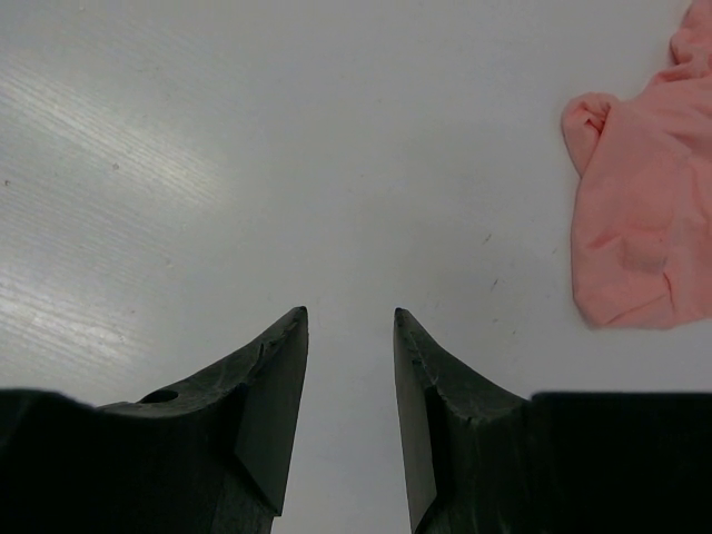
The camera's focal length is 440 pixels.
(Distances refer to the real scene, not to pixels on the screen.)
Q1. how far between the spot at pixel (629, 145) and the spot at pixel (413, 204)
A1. The direct distance between the spot at pixel (629, 145) and the spot at pixel (413, 204) works out to 18.2cm.

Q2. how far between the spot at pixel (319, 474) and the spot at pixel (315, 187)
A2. The direct distance between the spot at pixel (319, 474) and the spot at pixel (315, 187) works out to 20.8cm.

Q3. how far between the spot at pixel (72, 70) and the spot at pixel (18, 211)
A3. The direct distance between the spot at pixel (72, 70) and the spot at pixel (18, 211) works out to 9.6cm.

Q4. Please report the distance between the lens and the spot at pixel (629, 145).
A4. The distance between the camera and the spot at pixel (629, 145) comes out to 34.7cm.

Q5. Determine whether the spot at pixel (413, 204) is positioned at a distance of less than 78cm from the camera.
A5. yes

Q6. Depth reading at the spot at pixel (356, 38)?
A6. The spot at pixel (356, 38) appears at a camera distance of 32.0cm.

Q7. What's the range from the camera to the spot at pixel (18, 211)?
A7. Relative to the camera, the spot at pixel (18, 211) sits at a depth of 27.1cm.

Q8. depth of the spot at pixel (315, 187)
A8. Looking through the camera, the spot at pixel (315, 187) is about 31.4cm away.

